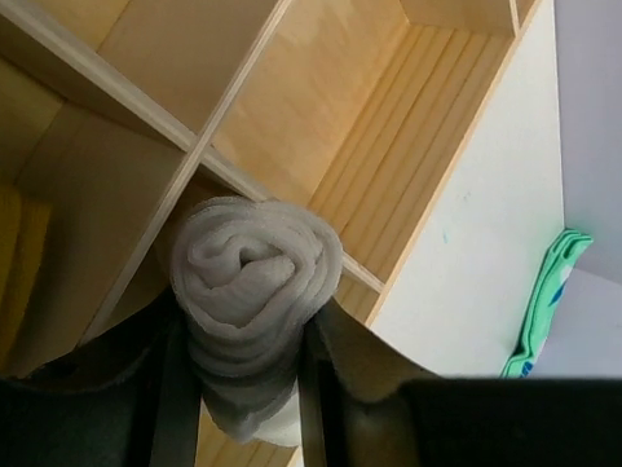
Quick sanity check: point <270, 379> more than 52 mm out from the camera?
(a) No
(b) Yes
(b)
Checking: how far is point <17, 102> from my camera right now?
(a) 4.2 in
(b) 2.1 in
(a)
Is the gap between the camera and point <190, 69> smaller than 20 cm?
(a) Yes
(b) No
(a)
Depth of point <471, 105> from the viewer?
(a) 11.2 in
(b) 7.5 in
(b)
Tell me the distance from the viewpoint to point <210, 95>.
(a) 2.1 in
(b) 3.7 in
(b)
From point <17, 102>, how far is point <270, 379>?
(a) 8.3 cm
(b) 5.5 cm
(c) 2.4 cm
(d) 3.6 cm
(a)
